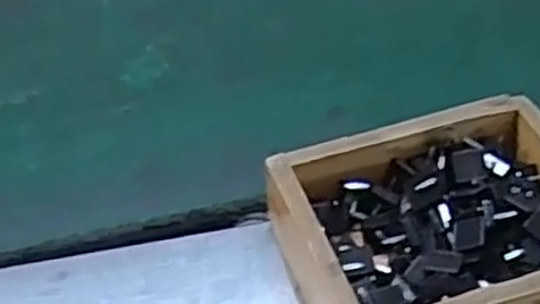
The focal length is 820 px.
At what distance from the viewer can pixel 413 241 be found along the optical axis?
0.484m

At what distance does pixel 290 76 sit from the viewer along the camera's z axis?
2.206 feet

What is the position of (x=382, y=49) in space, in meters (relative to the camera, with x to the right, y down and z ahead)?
(0.095, -0.087, 0.695)

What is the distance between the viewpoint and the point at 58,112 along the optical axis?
2.201 ft

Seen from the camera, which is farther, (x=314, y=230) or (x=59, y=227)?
(x=59, y=227)

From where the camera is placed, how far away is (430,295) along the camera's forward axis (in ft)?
1.442

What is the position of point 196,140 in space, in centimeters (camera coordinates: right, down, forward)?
(-5.5, -0.9, 63.0)

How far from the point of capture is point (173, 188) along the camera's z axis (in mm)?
601

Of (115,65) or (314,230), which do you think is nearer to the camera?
(314,230)

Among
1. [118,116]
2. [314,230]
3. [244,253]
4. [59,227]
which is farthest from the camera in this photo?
[118,116]

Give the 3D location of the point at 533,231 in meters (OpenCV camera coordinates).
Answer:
(0.154, 0.046, 0.470)

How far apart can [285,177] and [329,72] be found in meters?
0.204

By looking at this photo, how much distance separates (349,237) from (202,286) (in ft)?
0.312

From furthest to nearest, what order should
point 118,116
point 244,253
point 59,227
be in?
point 118,116, point 59,227, point 244,253

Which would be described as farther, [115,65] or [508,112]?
[115,65]

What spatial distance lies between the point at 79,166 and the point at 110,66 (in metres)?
0.114

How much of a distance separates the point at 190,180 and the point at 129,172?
0.047m

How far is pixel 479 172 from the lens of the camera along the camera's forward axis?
50.9 cm

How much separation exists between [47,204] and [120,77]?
13.9 cm

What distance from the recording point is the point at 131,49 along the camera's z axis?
2.354ft

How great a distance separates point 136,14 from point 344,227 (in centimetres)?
34.6

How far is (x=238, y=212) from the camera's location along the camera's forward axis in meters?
0.579

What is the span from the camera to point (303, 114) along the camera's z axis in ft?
2.099
